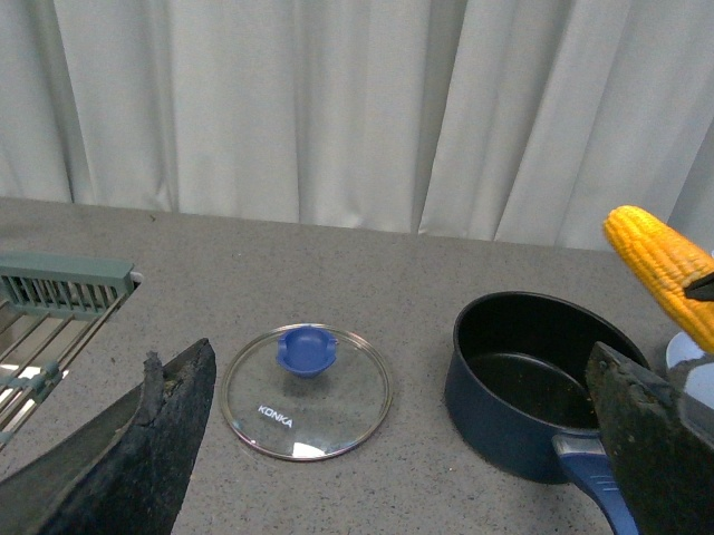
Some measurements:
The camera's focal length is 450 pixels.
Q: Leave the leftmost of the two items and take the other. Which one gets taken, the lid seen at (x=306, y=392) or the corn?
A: The corn
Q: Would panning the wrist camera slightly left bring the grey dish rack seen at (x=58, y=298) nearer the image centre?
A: Yes
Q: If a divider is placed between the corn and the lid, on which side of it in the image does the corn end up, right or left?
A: Right
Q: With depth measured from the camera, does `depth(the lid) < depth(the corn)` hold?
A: No
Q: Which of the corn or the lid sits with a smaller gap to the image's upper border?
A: The corn
